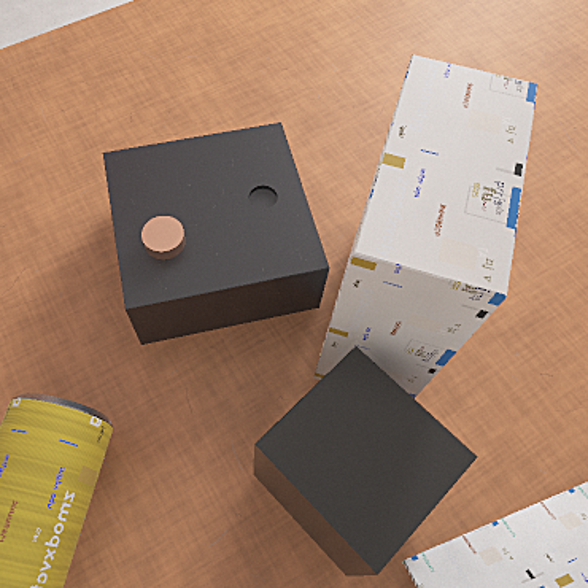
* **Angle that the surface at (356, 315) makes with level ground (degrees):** 90
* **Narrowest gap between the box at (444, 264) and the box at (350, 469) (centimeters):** 0.8
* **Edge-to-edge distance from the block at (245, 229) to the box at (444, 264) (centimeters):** 1.1
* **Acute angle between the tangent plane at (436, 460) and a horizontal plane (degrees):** 0
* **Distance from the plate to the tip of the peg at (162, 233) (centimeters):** 1.1
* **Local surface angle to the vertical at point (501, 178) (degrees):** 90
